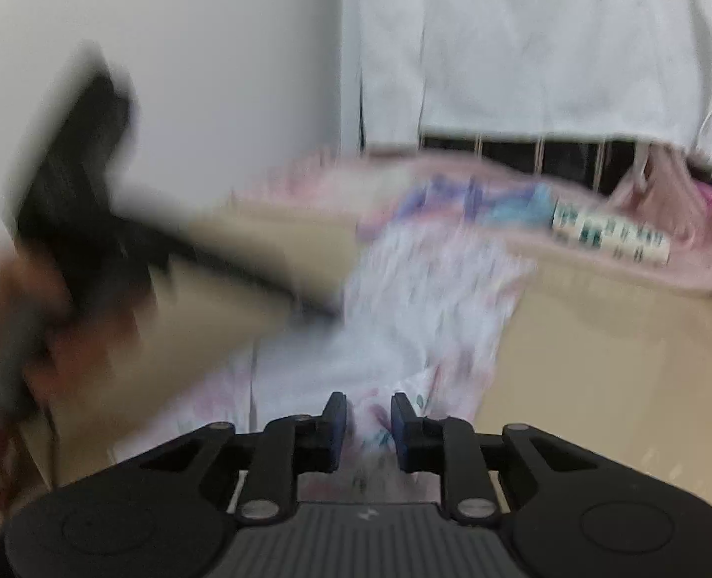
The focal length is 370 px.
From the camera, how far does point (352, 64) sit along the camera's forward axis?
2.858 feet

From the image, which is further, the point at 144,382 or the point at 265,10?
the point at 265,10

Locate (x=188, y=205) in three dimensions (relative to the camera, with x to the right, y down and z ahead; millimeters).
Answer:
(-301, -154, 611)

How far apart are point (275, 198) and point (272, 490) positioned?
2.094 ft

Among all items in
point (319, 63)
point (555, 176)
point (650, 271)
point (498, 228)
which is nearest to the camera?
point (650, 271)

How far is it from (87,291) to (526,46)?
2.463 ft

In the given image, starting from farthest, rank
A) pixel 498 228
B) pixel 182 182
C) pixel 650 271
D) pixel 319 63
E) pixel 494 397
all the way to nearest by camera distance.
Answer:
pixel 319 63 > pixel 182 182 > pixel 498 228 > pixel 650 271 > pixel 494 397

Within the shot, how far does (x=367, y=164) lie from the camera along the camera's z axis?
2.467ft

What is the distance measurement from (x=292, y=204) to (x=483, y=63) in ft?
1.50

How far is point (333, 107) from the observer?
2.986 ft

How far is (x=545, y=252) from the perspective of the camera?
429 millimetres

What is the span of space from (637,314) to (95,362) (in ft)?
1.45

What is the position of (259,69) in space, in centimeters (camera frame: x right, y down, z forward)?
(-20.4, -46.0, 66.1)

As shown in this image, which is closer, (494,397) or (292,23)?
(494,397)

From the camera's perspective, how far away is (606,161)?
595 millimetres

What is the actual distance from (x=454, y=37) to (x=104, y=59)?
619 mm

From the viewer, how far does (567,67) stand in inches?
20.00

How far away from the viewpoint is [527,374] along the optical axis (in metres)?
0.23

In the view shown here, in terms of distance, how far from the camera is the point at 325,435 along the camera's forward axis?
3.69 inches

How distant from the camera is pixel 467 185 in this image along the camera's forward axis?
571mm

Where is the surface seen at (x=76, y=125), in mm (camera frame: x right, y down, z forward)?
(-119, -72, 114)

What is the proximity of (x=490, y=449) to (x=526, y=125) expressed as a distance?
27.34 inches

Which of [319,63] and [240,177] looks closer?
[240,177]
